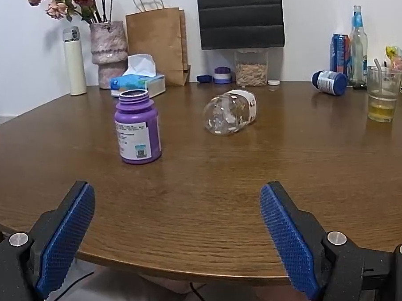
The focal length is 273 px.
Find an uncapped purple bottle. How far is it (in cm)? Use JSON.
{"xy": [138, 127], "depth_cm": 36.7}
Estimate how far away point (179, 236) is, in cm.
23.7
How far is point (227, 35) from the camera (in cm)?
77.2
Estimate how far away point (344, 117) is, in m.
0.493
